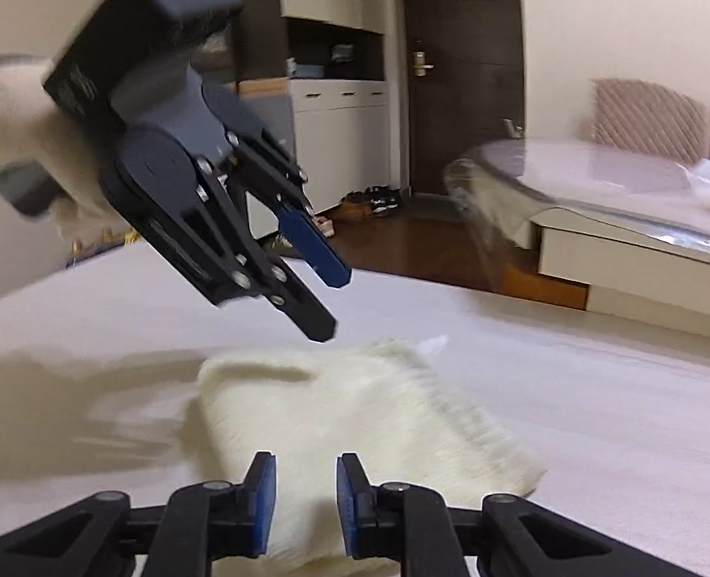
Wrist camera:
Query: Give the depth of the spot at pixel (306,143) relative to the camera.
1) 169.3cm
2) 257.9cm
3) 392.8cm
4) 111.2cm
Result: 2
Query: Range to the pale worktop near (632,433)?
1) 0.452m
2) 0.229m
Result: 2
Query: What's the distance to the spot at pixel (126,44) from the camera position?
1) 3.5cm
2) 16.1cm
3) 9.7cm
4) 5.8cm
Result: 2
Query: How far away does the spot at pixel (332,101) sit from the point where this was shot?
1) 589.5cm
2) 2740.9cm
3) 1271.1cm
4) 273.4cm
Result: 4
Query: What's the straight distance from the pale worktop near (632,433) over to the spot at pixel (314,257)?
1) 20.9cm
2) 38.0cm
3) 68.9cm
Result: 1
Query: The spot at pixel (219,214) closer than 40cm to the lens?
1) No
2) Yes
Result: 2
